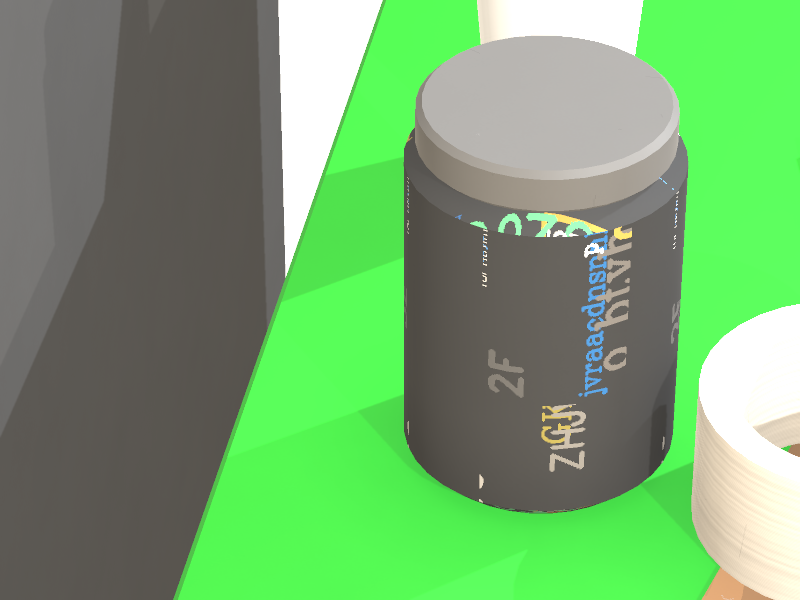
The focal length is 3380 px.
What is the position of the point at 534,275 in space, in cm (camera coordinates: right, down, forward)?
(4.0, -0.7, 100.4)

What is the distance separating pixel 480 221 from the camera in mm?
1001

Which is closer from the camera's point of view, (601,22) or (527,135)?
(527,135)

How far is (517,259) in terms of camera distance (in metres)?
1.00

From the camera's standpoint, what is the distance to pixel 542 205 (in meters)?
0.99

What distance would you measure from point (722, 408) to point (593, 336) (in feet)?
0.15

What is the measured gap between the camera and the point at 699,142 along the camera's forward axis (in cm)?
123.8

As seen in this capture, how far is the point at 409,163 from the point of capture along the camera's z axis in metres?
1.03

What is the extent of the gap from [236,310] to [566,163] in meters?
0.74

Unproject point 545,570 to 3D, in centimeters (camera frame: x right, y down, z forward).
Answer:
(4.5, 8.3, 104.3)

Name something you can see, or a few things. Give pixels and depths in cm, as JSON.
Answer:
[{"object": "jar", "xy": [542, 272], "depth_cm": 100.4}]

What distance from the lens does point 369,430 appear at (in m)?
1.10

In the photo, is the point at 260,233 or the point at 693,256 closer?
the point at 693,256

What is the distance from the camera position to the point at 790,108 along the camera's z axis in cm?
125.7

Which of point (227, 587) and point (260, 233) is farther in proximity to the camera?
point (260, 233)

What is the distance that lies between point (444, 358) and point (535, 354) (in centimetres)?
3.2

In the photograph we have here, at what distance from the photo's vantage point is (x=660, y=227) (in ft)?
3.33

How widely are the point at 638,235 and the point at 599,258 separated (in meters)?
0.01
